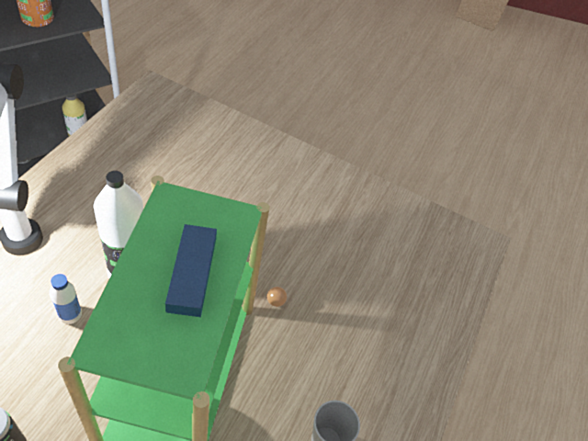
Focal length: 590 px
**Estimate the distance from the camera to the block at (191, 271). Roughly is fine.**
0.9 metres

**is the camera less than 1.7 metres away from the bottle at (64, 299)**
yep

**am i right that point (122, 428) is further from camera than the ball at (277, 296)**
nope

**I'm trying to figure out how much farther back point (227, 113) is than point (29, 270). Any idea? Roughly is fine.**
0.4 metres

